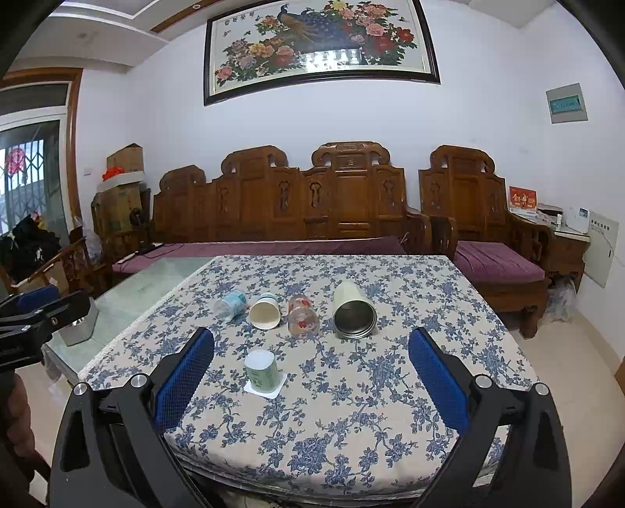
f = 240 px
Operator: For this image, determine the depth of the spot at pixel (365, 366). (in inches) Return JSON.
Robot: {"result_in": 15.9}
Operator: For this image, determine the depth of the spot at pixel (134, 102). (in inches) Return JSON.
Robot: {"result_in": 63.0}
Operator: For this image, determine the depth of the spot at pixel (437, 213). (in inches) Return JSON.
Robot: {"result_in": 56.0}
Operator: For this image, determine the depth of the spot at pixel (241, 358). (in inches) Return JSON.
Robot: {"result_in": 17.2}
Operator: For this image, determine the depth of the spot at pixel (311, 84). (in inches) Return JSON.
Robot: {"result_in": 53.9}
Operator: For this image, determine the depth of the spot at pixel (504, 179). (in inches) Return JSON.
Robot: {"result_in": 49.0}
